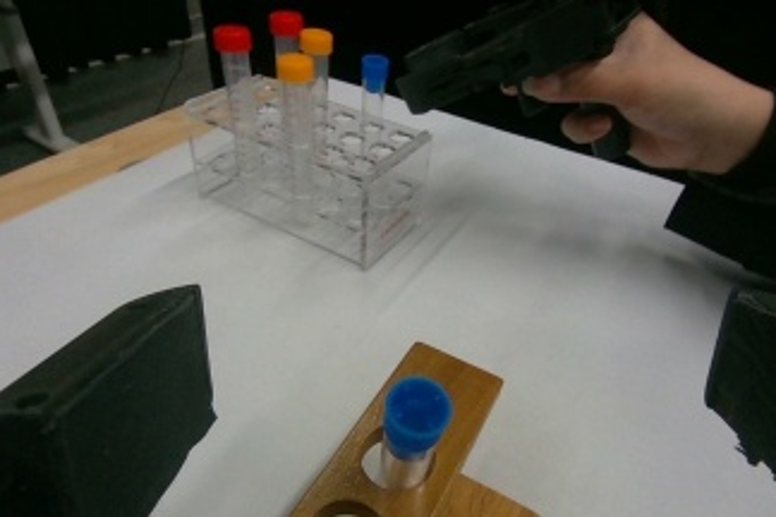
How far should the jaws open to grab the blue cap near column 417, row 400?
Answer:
1.6 centimetres
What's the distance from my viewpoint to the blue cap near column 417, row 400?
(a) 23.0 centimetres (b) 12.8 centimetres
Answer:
b
